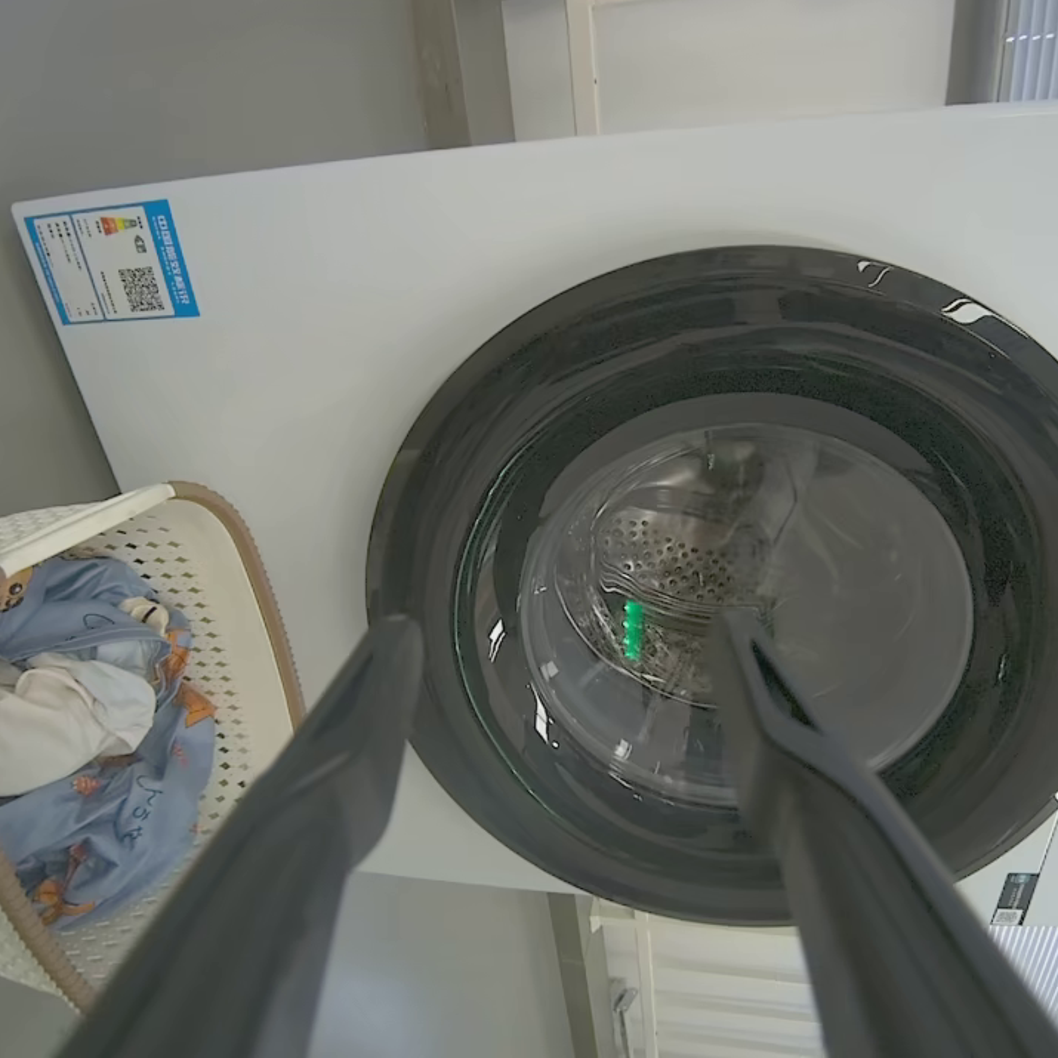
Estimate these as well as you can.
**Question:** The washing machine seen at 931,382 is the target. Which way does the white garment seen at 49,715 have to move in the image to reach it, right or left?
**Answer:** right

**Question:** Is the 40 mm opening of the gripper wide enough for the blue sticker?
**Answer:** No

**Question:** With respect to the washing machine seen at 931,382, is the blue sticker on the right or the left as seen in the photo?
**Answer:** left

**Question:** To drag the white garment seen at 49,715 across to the washing machine seen at 931,382, does it go up or down in the image?
**Answer:** up

**Question:** Using the white garment seen at 49,715 as the origin, is the blue sticker up or down along the image's vertical axis?
**Answer:** up

